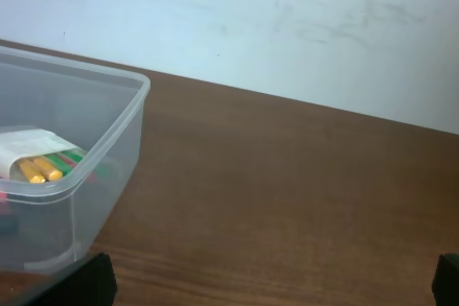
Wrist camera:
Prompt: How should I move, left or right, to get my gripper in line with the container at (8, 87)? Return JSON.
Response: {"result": "left"}

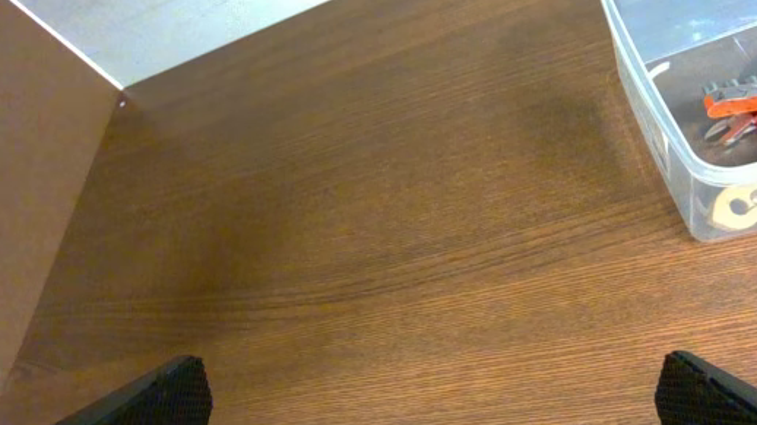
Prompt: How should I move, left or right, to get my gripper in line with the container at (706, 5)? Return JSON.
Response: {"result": "right"}

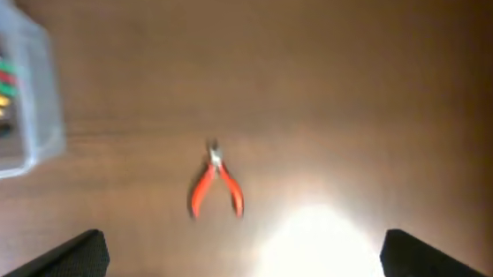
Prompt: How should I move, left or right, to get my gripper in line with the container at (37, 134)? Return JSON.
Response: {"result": "left"}

